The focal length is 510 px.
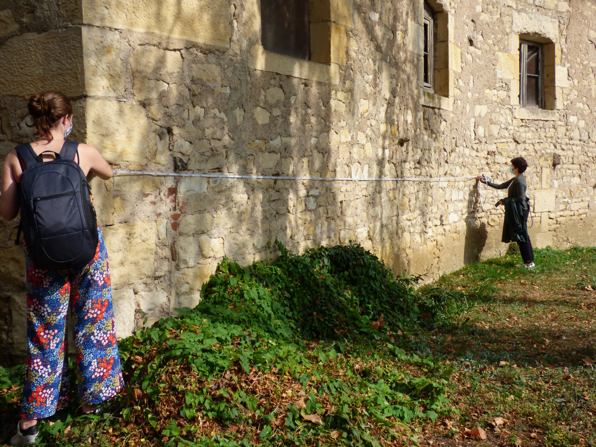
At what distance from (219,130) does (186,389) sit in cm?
190

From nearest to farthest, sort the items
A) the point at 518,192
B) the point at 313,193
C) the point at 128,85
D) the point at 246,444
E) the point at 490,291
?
the point at 246,444 < the point at 128,85 < the point at 313,193 < the point at 490,291 < the point at 518,192

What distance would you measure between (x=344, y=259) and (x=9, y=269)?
9.46 feet

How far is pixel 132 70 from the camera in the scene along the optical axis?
3223mm

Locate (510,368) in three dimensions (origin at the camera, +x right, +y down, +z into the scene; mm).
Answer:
(1602, 1096, 3883)

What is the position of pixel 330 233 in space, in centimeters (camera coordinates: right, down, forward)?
(32, 10, 513)

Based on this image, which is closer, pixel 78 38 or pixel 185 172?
pixel 78 38

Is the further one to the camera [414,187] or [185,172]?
[414,187]

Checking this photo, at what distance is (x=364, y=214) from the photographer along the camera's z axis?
562 cm

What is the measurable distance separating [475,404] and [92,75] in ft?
10.3

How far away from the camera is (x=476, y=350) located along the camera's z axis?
14.2ft

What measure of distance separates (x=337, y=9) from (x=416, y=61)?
187 cm

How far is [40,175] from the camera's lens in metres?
2.43

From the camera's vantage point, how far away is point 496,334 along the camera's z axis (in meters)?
4.72

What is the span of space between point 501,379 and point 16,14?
13.4 feet

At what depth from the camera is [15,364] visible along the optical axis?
10.9 feet

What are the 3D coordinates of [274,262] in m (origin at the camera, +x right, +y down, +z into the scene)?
(-0.21, 0.33, 4.41)

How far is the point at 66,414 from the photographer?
2842mm

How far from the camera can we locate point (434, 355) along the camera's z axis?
4.18 metres

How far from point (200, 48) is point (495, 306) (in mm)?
4088

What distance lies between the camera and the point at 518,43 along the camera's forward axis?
27.5 ft

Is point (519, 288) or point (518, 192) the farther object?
point (518, 192)

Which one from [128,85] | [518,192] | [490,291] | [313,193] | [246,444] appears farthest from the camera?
[518,192]
